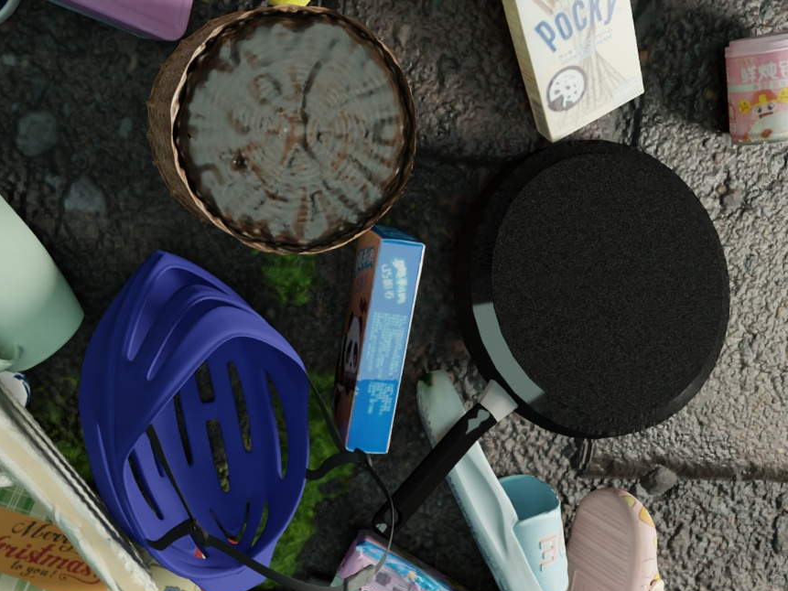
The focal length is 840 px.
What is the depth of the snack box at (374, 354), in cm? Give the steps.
Edges: (391, 227), (355, 450)
Physical size ~ 16.4 cm
Size in the image = sqrt((391 - 355)**2 + (450 - 227)**2) = 226 px
Distance = focal length * physical size / size in the image = 840 * 16.4 / 226 = 61.0 cm
